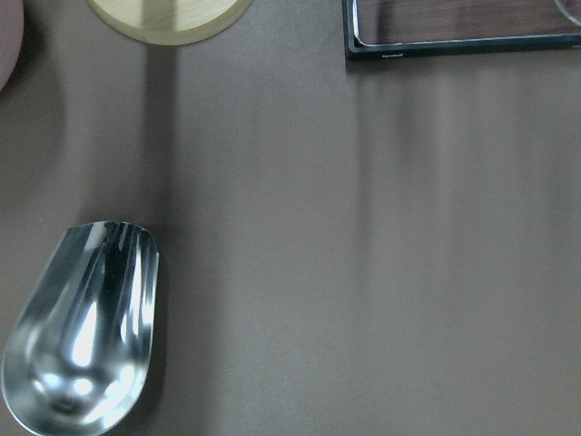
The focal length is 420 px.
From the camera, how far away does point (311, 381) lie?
0.307 metres

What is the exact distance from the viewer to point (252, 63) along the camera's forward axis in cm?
32.2

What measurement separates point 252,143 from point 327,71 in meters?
0.080

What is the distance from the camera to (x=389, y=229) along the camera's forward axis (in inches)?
12.16

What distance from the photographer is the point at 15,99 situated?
0.320m

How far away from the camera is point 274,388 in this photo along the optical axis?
0.307 metres

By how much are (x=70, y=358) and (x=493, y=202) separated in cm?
31.8

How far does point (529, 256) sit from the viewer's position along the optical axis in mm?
308

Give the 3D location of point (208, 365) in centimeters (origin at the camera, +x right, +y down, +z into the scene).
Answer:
(-6.1, 11.0, 30.9)

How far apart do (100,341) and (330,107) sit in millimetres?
236

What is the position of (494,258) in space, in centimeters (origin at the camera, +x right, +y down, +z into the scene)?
(14.8, 3.1, 30.7)

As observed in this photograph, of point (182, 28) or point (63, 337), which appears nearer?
point (63, 337)

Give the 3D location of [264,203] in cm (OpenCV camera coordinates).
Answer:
(-2.0, -0.9, 31.3)

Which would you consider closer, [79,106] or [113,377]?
[113,377]

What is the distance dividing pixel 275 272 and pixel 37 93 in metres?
0.227

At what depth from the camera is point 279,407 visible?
1.006 feet

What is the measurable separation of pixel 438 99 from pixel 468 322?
168 millimetres

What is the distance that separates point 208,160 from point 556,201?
0.853 ft

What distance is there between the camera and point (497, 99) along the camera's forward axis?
31.9 centimetres

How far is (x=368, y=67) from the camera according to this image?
322 mm
